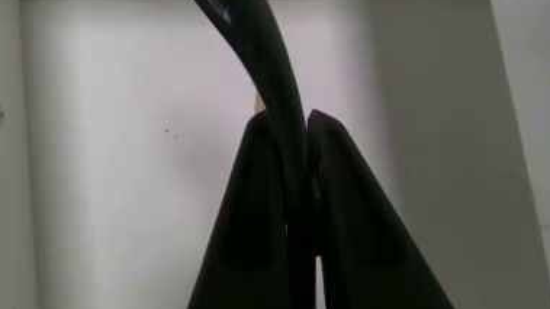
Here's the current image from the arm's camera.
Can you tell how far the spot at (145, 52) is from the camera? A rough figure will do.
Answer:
Around 0.31 meters.
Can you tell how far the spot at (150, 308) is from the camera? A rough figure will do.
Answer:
Around 0.29 meters.
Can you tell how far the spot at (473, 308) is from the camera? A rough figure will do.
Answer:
Around 0.35 meters.
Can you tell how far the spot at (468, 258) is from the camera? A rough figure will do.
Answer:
Around 0.35 meters.
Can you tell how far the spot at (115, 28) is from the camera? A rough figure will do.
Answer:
Around 0.31 meters.
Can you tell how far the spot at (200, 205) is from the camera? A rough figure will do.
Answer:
Around 0.31 meters.
